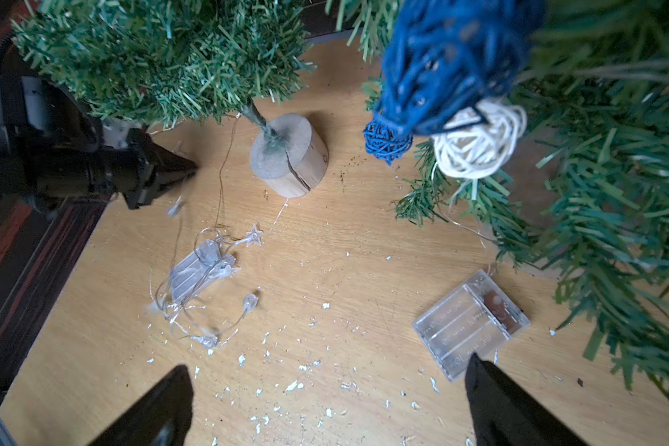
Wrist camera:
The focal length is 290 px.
Someone sees this photo directly on a screen. Which half, left or right, should they look at to find the blue ball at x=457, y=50?
Answer:
right
To hold on to the blue ball for as long as possible while panning, which way should the camera go, left or right?
Answer:
right
